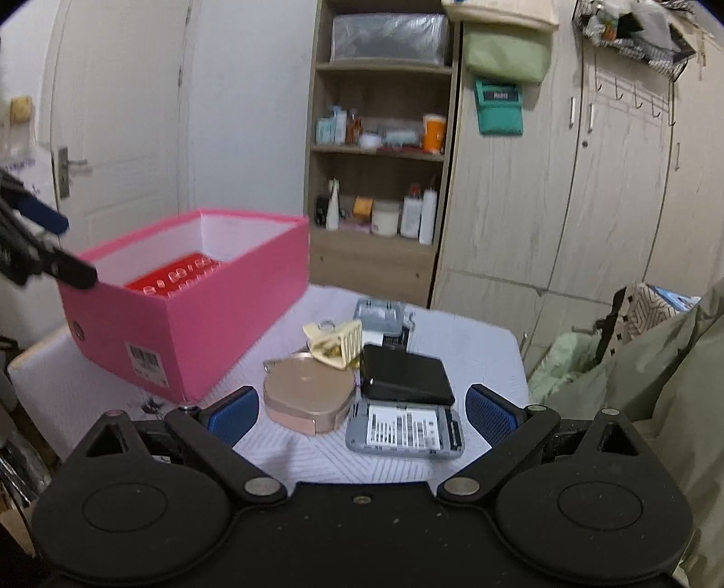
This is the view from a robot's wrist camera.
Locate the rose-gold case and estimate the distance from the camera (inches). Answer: (307, 400), 10.7 inches
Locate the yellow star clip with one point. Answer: not visible
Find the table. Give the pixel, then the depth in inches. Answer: (470, 343), 16.7 inches
